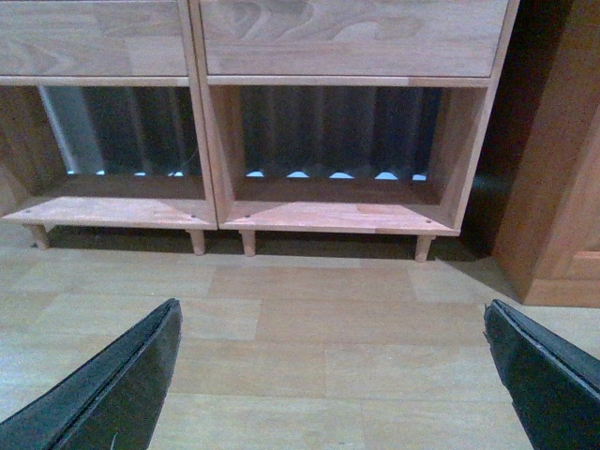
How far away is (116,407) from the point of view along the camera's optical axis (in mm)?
72

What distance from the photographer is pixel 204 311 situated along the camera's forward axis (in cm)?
83.3

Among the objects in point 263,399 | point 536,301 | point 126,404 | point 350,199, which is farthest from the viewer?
point 350,199

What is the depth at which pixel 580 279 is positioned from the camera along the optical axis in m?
0.796

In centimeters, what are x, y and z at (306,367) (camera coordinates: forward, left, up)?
(71.7, -1.2, -26.7)

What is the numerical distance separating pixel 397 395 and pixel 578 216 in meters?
0.497

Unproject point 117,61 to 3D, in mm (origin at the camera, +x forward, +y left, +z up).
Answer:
(744, 366, 338)

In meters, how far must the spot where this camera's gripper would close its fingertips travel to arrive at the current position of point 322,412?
0.616

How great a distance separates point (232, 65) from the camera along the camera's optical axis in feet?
2.443

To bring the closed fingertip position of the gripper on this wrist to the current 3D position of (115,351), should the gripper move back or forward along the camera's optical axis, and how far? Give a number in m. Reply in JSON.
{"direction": "back", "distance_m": 0.023}

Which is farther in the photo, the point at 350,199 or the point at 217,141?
the point at 350,199

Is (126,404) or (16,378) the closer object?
(126,404)

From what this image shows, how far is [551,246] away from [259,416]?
0.672 metres

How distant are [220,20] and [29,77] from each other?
42.6 cm

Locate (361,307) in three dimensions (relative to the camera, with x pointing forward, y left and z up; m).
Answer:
(0.850, -0.141, -0.179)

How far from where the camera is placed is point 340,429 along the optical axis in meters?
0.613

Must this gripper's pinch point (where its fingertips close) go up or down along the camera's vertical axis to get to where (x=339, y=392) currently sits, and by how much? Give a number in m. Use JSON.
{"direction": "down", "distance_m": 0.273}

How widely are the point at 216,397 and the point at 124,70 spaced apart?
66.2cm

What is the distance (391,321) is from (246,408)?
1.174 ft

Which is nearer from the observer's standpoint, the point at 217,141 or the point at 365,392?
the point at 365,392

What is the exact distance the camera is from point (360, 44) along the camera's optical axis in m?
0.701

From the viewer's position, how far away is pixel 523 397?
86 mm

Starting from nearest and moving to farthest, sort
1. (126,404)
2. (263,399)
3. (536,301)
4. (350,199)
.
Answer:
1. (126,404)
2. (263,399)
3. (536,301)
4. (350,199)

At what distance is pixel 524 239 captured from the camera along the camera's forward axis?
0.854 meters

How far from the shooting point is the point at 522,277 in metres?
0.862

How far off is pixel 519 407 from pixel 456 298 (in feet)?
2.795

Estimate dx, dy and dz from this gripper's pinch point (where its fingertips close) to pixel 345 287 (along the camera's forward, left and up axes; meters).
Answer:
(0.804, -0.103, -0.118)
